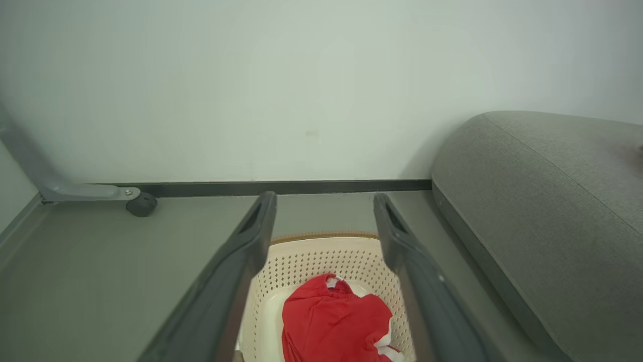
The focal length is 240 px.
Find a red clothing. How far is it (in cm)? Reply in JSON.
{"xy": [335, 322], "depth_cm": 44.4}
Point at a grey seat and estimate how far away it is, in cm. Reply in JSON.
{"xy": [539, 171], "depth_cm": 44.0}
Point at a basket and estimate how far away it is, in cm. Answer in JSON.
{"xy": [302, 259], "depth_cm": 48.2}
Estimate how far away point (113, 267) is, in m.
0.49
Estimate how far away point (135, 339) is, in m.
0.41
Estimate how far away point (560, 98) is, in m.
0.65
